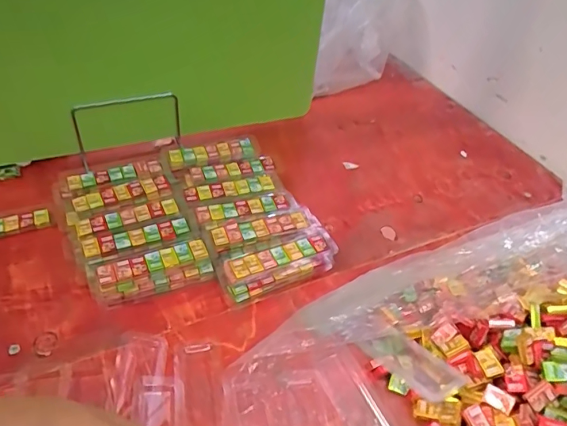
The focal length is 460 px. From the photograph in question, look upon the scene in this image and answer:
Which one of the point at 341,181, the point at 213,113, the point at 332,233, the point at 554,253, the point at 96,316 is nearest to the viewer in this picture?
the point at 554,253

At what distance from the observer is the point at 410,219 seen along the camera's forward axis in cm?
66.4

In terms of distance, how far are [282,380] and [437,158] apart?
1.584 feet

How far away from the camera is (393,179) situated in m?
0.72

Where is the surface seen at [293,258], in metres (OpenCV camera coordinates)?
(0.012, 0.054, 0.545)

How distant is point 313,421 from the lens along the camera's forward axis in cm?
43.6

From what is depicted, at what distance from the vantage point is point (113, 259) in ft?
1.71

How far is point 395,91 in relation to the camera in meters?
0.96

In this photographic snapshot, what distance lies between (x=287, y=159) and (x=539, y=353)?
44.9 centimetres

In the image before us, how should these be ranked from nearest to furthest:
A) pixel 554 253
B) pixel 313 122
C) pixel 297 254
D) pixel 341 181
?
pixel 554 253 → pixel 297 254 → pixel 341 181 → pixel 313 122

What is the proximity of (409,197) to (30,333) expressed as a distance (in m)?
0.53

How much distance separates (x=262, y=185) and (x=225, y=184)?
52 millimetres

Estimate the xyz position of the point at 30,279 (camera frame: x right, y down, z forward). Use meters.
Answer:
(-0.291, 0.076, 0.530)

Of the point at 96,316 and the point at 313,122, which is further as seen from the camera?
the point at 313,122

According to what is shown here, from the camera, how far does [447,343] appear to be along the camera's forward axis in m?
0.46

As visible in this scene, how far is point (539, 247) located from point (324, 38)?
568 mm

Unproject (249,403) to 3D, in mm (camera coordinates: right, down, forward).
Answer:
(-33, 182, 441)

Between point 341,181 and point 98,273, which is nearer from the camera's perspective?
point 98,273

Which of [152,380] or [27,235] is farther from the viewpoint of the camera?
[27,235]

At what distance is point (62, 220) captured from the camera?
0.58 meters

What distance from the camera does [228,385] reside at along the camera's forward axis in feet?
1.47

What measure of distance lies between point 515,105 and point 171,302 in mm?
709

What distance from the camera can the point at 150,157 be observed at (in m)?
0.67
